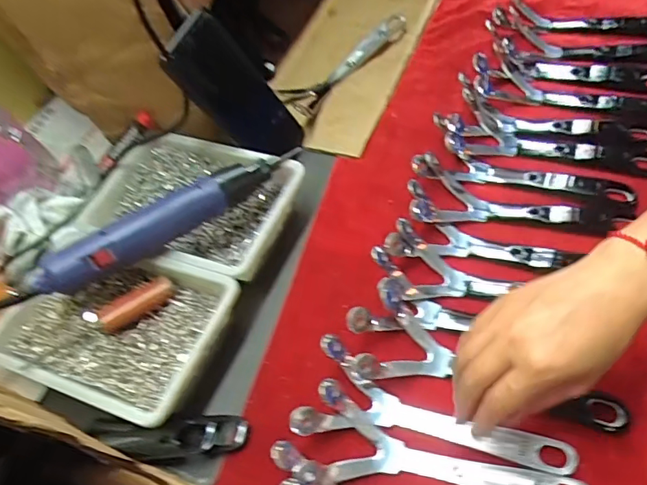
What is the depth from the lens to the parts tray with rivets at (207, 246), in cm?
52.6
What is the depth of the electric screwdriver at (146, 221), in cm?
46.9
